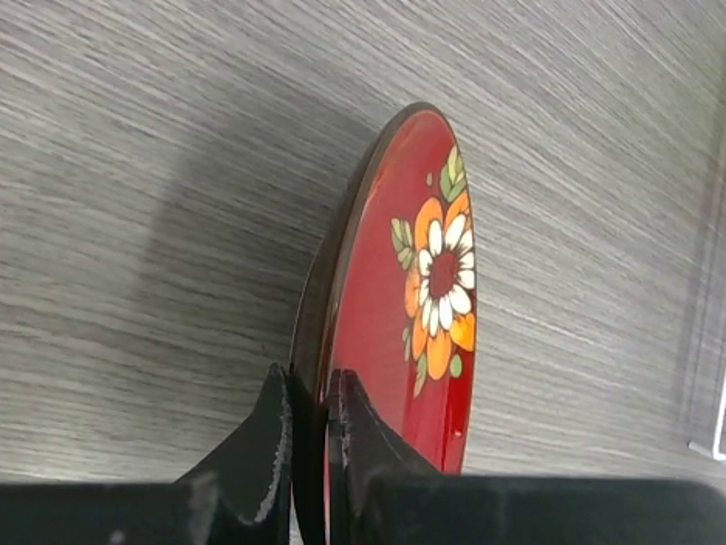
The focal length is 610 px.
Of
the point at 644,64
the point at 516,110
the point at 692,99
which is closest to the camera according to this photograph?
the point at 516,110

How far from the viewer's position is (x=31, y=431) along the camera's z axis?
0.16 metres

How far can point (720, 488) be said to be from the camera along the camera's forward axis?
395 mm

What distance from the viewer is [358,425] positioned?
106 millimetres

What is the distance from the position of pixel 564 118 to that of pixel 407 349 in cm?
14.9

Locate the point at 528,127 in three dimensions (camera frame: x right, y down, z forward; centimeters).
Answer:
(7.3, -6.4, 27.7)

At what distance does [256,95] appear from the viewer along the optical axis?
0.653ft

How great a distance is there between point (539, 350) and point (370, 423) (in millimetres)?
197

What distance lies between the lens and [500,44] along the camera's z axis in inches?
10.46

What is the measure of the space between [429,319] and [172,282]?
0.09 meters

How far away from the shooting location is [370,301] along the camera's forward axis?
0.581 feet

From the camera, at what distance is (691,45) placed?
0.35m

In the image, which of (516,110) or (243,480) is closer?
(243,480)

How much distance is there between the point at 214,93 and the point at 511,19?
145 mm

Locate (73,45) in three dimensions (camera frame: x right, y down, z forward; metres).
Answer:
(-0.080, -0.063, 0.166)

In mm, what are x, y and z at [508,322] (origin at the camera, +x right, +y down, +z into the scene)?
(64, 23, 272)

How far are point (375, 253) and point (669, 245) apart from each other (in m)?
0.24

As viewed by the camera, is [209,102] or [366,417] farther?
[209,102]

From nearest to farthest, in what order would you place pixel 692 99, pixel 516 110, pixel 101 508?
pixel 101 508
pixel 516 110
pixel 692 99

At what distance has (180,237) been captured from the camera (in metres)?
0.18

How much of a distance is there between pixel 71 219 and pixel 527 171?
7.56 inches

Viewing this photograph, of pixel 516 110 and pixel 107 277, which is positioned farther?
pixel 516 110

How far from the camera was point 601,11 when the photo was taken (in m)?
0.31
